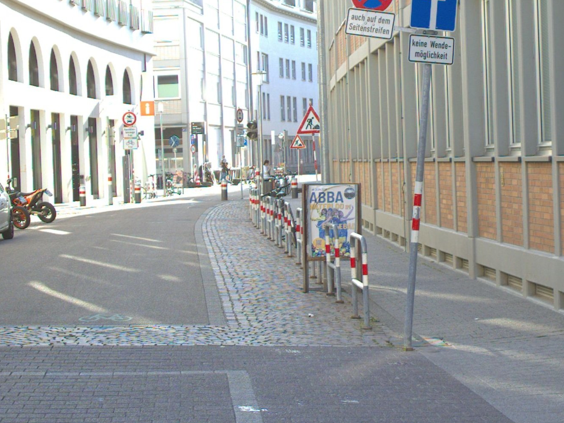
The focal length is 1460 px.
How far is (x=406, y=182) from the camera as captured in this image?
24.6m

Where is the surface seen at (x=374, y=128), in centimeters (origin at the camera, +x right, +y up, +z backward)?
(196, 177, -3105)

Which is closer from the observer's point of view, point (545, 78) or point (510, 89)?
point (545, 78)

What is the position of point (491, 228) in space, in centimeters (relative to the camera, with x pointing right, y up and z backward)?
(247, -19, -1720)

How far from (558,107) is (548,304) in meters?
1.97

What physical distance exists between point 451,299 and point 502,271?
158 cm

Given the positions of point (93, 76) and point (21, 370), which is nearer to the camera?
point (21, 370)

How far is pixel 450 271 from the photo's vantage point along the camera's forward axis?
61.5 feet

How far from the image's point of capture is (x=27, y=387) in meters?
10.0

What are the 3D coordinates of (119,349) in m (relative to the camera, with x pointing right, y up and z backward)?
(-1.31, -1.12, -11.84)

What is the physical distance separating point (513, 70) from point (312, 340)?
468 centimetres

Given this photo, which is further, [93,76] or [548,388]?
[93,76]

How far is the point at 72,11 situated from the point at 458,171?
46828mm

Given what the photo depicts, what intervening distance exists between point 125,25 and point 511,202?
60.9 metres

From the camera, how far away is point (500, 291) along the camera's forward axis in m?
16.1

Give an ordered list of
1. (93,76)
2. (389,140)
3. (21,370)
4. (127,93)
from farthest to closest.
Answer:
(127,93), (93,76), (389,140), (21,370)

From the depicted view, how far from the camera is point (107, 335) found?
42.6 feet

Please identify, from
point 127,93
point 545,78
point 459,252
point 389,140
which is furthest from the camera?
point 127,93

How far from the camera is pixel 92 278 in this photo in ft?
62.4

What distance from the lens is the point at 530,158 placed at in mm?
15429

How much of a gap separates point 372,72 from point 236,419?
22.8m

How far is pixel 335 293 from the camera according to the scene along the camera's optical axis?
55.5 ft

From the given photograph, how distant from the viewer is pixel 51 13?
5947 cm
